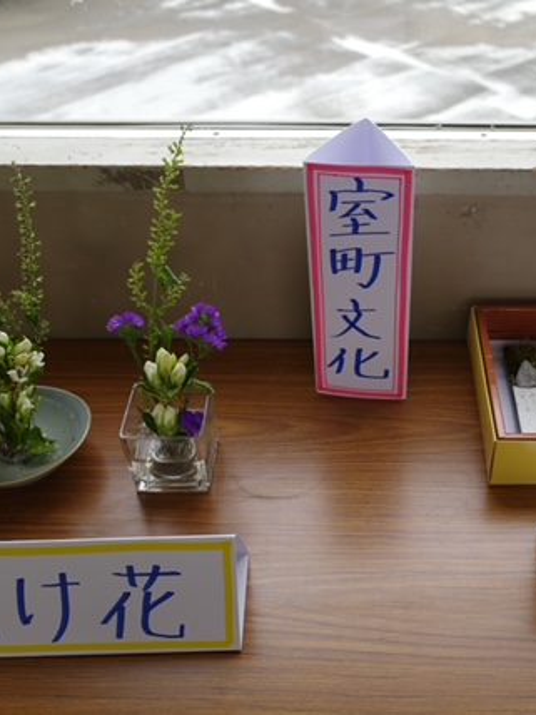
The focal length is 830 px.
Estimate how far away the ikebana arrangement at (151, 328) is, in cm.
54.5
